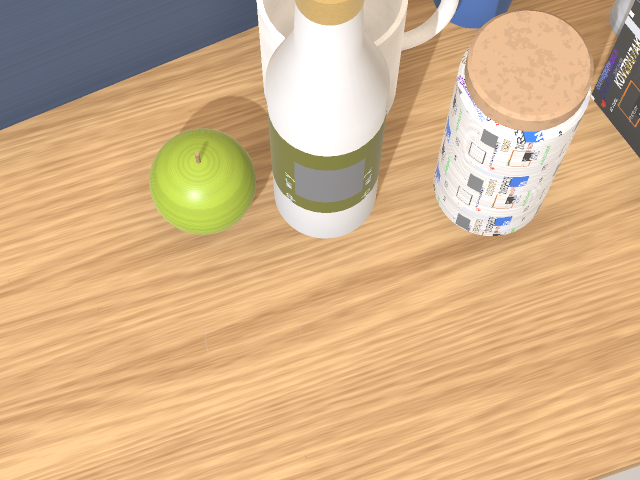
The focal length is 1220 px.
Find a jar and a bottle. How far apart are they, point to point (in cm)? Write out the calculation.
Jar: at (511, 120), depth ≈ 56.6 cm
Bottle: at (326, 118), depth ≈ 56.5 cm
Difference across the image ≈ 8.6 cm
Depth difference = 56.6 − 56.5 = 0.1 cm
Distance = √(difference across the image² + depth difference²) = √(8.6² + 0.1²) = 8.6 cm
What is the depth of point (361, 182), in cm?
64.2
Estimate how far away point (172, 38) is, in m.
0.72
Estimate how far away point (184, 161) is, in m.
0.66
